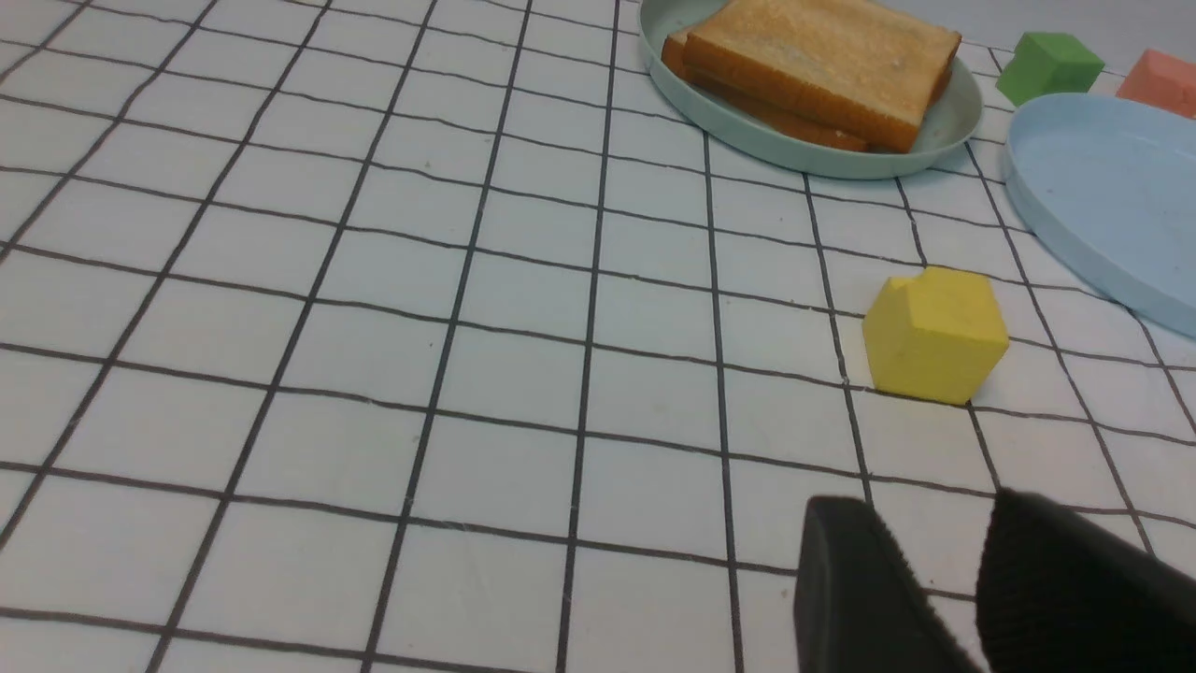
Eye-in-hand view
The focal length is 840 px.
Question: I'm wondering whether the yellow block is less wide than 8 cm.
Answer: yes

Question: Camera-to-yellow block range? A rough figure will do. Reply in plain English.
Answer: The depth of the yellow block is 29 cm.

